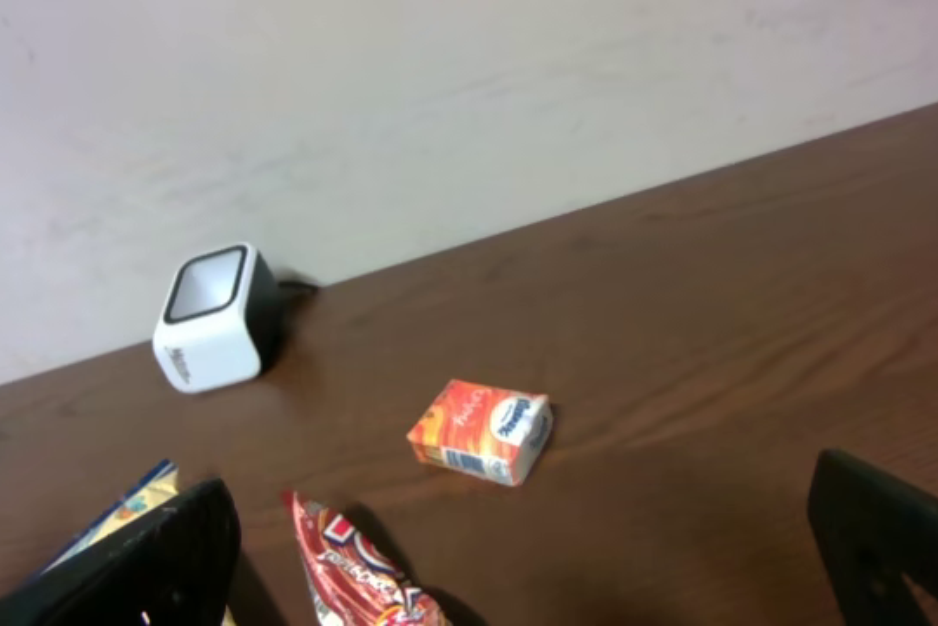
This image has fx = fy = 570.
To get the scanner farther from the gripper, should someone slide it left or right in the camera image? Format: JSON
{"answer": "left"}
Which way should I slide the crop box to centre the scanner, left or right? Format: JSON
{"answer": "left"}
